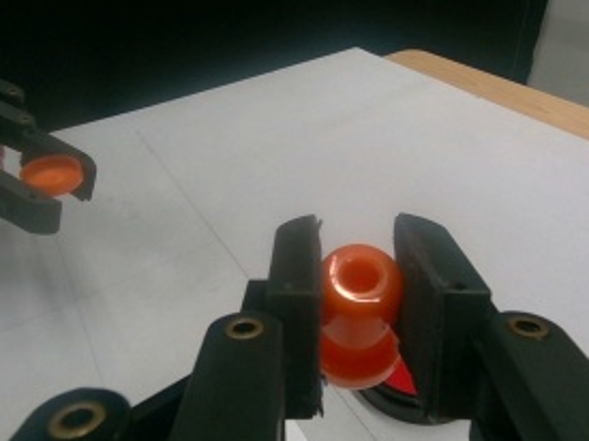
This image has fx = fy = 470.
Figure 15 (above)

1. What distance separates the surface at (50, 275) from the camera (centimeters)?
29.9 centimeters
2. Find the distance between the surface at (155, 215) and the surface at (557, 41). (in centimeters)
161.6 centimeters
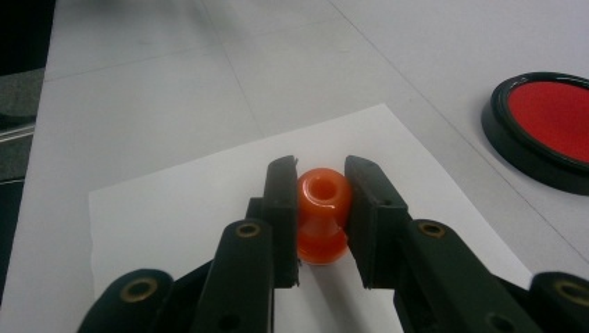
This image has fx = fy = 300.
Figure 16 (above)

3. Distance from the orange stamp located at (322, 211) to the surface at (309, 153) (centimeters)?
6.7 centimeters
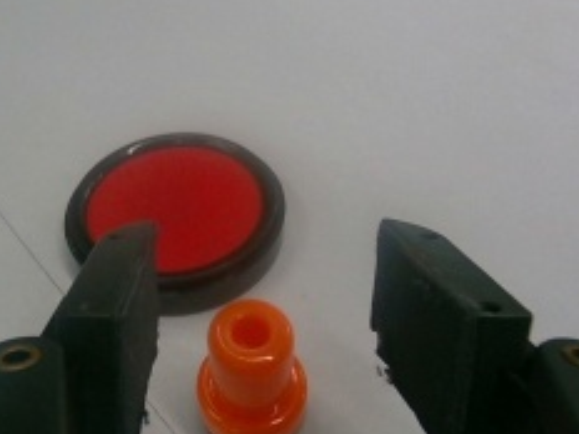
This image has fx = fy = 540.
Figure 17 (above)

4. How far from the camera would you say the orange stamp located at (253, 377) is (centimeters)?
11.2 centimeters
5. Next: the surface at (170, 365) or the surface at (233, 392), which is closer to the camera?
the surface at (233, 392)
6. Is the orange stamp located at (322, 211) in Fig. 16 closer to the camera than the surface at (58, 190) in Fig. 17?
yes
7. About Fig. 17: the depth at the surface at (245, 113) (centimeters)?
22.1 centimeters
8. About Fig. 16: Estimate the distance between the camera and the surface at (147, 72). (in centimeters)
18.1 centimeters
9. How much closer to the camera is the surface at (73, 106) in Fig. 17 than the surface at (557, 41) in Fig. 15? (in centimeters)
127.1 centimeters
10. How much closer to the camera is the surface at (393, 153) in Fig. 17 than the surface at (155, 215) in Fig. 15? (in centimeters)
13.5 centimeters
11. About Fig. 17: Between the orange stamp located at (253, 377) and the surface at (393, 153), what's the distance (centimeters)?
11.8 centimeters
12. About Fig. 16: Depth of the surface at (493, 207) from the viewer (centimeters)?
12.5 centimeters
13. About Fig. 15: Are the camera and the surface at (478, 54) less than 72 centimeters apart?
no
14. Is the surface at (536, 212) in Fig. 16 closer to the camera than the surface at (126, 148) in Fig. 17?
yes
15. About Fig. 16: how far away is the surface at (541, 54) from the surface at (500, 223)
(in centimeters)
13.7 centimeters
